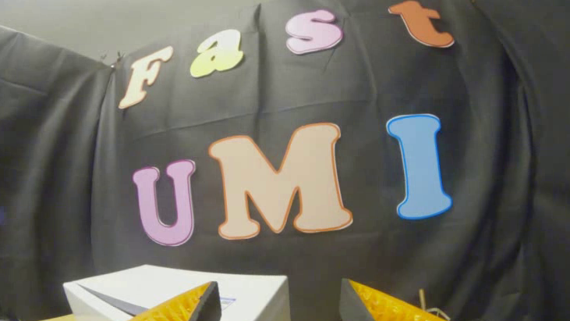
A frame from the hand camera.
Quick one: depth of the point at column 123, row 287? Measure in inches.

14.3 in

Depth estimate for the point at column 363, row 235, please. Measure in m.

0.577 m

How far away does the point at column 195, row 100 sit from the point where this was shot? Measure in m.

0.800 m

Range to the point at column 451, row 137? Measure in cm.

56.9 cm

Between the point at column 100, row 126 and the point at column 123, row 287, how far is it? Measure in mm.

948 mm

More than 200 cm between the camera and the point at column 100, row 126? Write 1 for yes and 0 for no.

0

